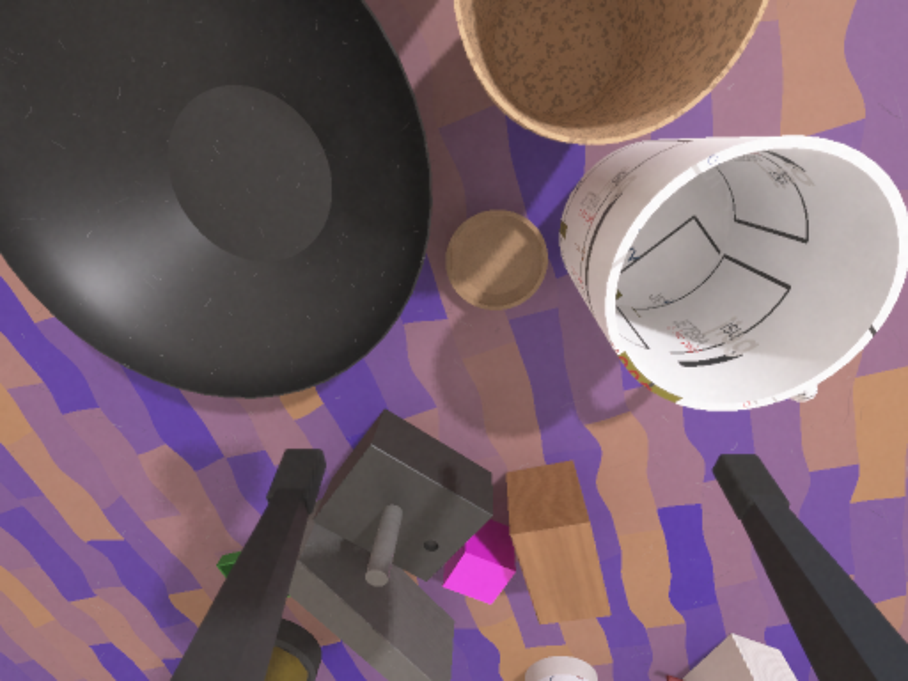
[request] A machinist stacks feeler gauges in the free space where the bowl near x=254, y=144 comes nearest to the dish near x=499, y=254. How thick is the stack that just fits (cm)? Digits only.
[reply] 3
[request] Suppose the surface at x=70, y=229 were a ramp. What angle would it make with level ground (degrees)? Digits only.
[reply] 43
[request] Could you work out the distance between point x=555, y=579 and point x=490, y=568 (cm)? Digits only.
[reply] 5
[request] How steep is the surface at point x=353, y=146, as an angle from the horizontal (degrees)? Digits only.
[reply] 34
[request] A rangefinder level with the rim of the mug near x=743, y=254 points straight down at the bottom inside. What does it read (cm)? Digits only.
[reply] 10
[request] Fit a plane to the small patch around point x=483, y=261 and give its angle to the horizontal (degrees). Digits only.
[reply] 0
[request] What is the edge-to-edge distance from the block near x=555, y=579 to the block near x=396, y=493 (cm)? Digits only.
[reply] 1
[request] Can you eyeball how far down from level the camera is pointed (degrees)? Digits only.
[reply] 66
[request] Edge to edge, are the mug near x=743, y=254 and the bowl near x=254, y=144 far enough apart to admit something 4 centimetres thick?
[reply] yep
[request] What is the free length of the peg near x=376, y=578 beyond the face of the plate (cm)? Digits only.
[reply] 5
